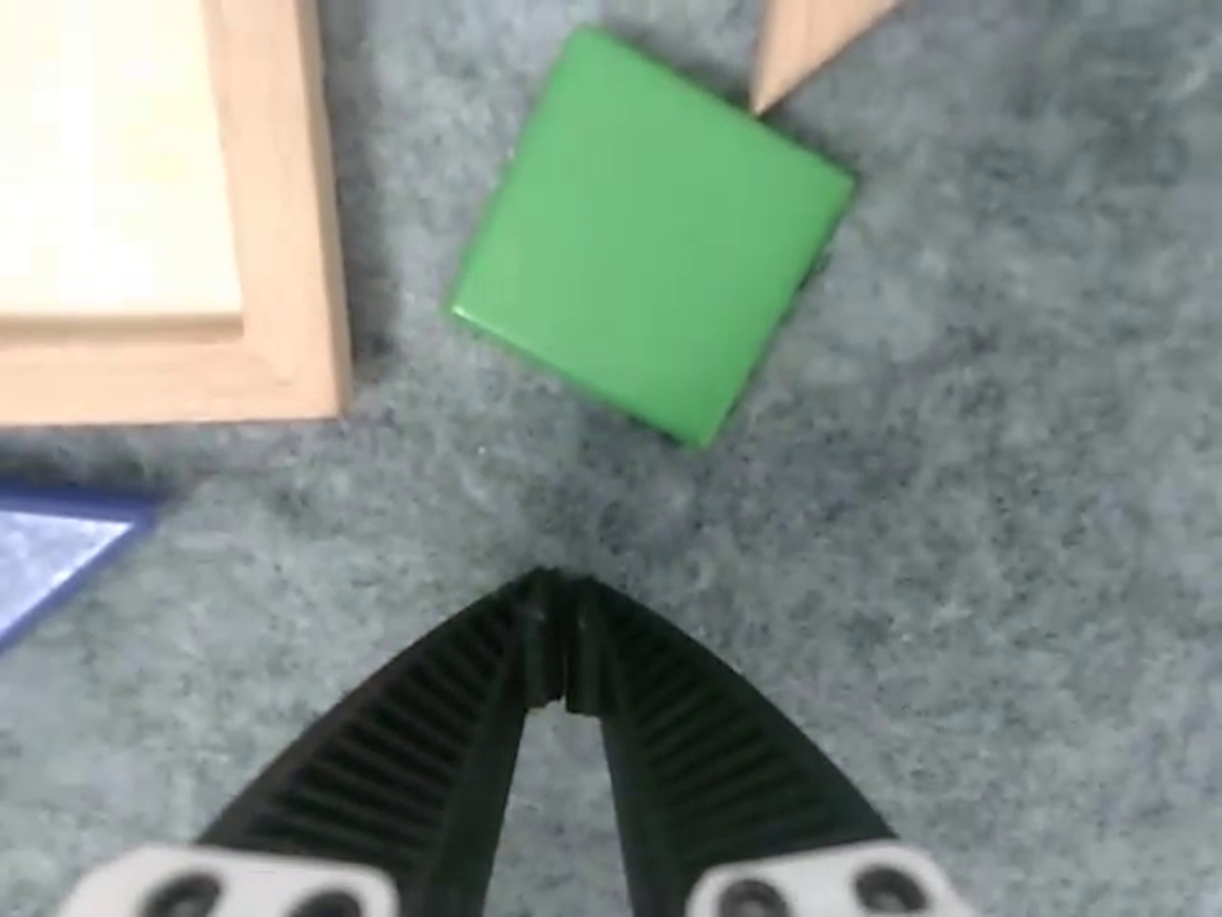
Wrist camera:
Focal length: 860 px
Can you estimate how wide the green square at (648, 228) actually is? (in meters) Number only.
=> 0.034
